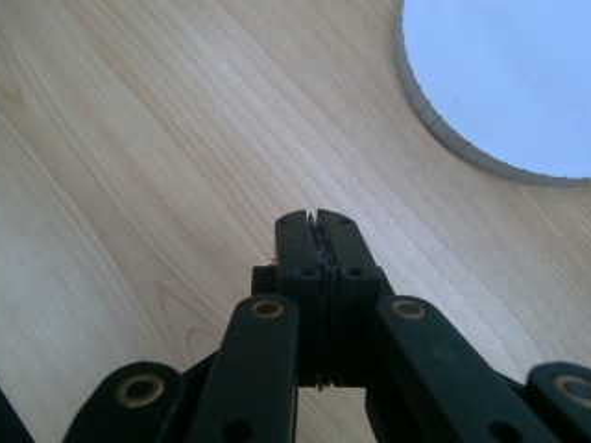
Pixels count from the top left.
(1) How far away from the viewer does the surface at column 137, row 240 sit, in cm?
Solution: About 22 centimeters.
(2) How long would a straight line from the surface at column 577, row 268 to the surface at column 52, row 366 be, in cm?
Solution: About 28 centimeters.
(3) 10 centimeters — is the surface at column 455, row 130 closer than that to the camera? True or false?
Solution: False.
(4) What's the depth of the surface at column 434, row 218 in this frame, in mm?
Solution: About 219 millimeters.
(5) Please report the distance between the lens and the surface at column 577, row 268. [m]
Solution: About 0.21 meters.
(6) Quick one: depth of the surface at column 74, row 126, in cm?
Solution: About 23 centimeters.
